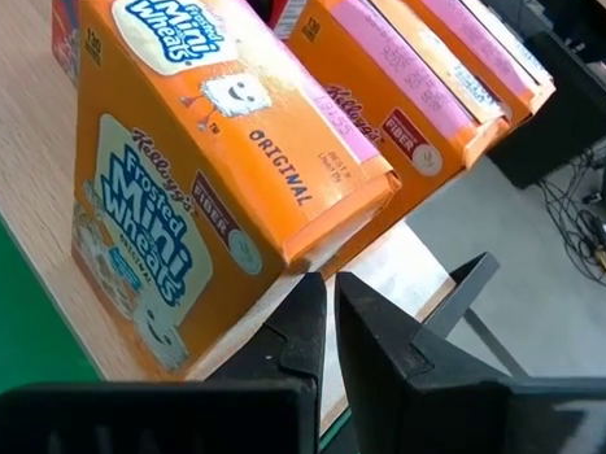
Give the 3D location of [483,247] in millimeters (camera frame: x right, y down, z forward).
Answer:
(835, 92, 1964)

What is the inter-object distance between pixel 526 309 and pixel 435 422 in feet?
6.909

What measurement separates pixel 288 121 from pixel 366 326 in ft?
0.137

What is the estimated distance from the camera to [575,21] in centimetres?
230.5

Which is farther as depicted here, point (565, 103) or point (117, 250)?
point (565, 103)

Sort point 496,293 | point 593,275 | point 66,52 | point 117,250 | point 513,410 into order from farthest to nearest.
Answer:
point 593,275
point 496,293
point 66,52
point 117,250
point 513,410

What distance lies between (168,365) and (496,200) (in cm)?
231.7

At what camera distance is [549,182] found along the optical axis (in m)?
2.557

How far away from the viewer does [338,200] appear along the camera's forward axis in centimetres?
7.9

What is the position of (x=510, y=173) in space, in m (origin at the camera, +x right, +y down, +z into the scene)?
(1.147, -0.298, 2.337)

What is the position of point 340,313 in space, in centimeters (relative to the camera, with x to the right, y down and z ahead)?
(0.8, 1.9, 9.4)

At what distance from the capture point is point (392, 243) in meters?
0.262

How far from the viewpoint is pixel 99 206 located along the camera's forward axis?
0.123 meters

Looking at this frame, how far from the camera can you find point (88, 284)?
171 mm

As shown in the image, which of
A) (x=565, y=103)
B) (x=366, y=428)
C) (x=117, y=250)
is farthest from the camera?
(x=565, y=103)

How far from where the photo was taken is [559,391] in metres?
0.035

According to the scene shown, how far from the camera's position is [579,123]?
2000 mm

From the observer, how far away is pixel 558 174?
265.5 centimetres

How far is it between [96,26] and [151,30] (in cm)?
1.0

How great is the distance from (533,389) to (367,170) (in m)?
0.056

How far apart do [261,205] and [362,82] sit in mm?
83

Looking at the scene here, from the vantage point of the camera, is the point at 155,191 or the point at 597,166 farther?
the point at 597,166

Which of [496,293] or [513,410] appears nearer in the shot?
[513,410]
